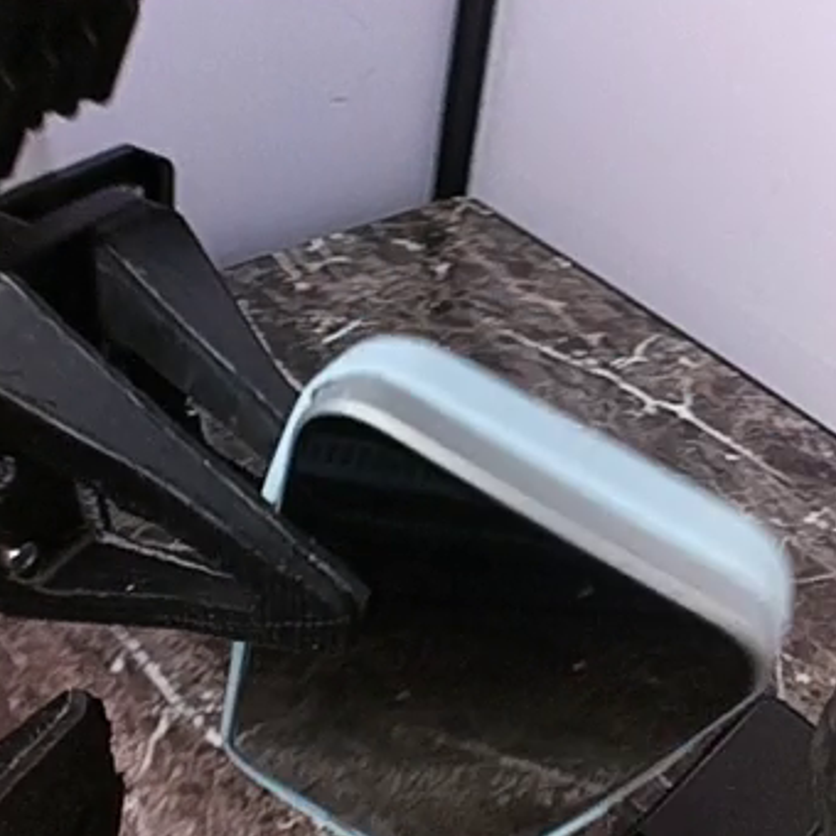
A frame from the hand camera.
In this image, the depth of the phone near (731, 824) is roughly thirty-six centimetres.
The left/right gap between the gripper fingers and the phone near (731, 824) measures thirteen centimetres right.
